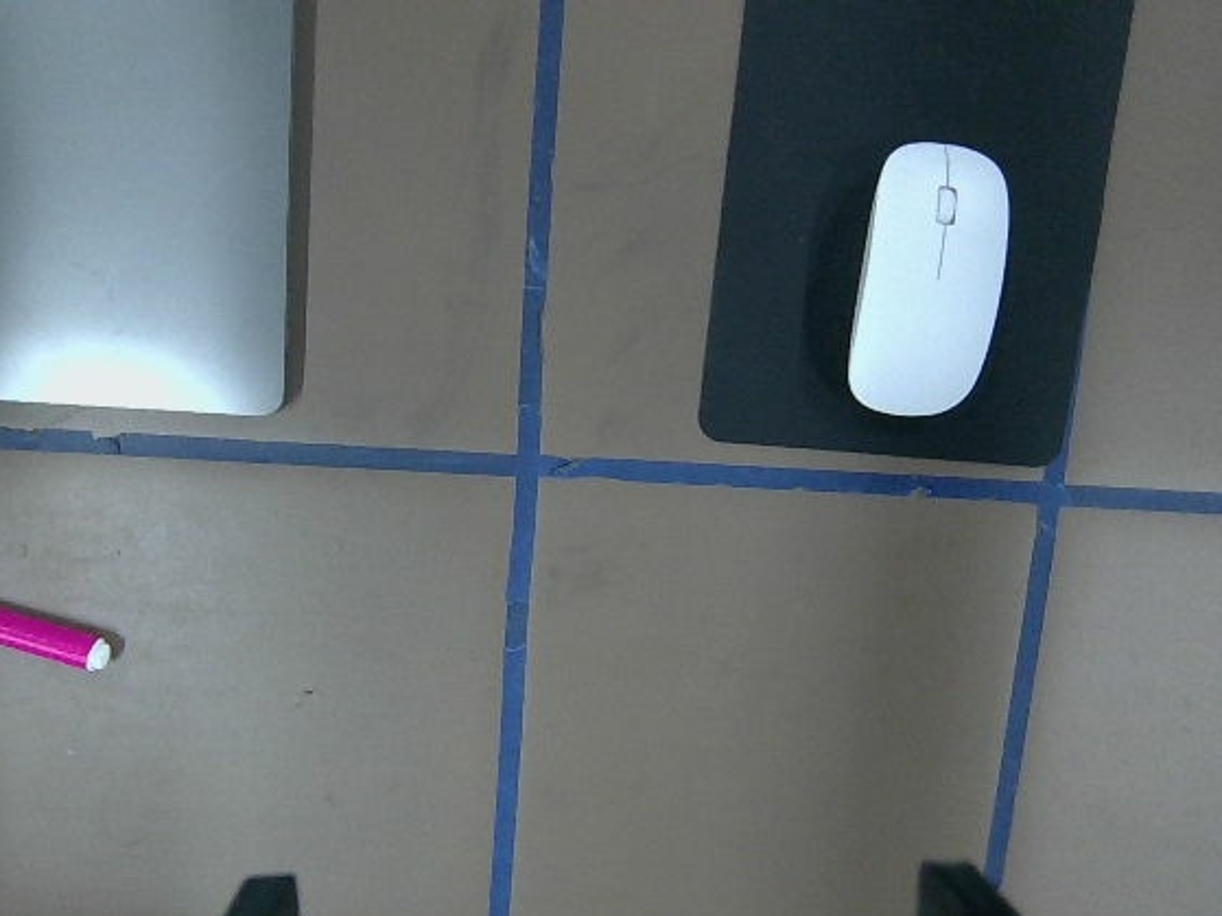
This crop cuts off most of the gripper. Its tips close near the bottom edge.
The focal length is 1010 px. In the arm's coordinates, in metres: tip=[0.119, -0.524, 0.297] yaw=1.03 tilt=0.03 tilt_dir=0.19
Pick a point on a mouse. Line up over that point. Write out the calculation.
Mouse: pixel (938, 228)
Spot straight below the gripper: (544, 577)
Gap right in the picture ≈ 0.163 m
Gap up in the picture ≈ 0.148 m
Picture right, in the arm's axes = (cos(yaw), sin(yaw)) = (cos(1.03), sin(1.03)) = (0.515, 0.857)
Picture up, in the arm's axes = (-sin(yaw), cos(yaw)) = (-0.857, 0.515)
Move = gap right * picture right + gap up * picture up = 0.163 * (0.515, 0.857) + 0.148 * (-0.857, 0.515) = (-0.043, 0.216) m
Target = tip + move = (0.119, -0.524) + (-0.043, 0.216) = (0.076, -0.308) m
Length of the move = sqrt((-0.043)^2 + 0.216^2) = 0.220 m
Already lined up (within 0.02 m)? 0.220 >= 0.02, so no
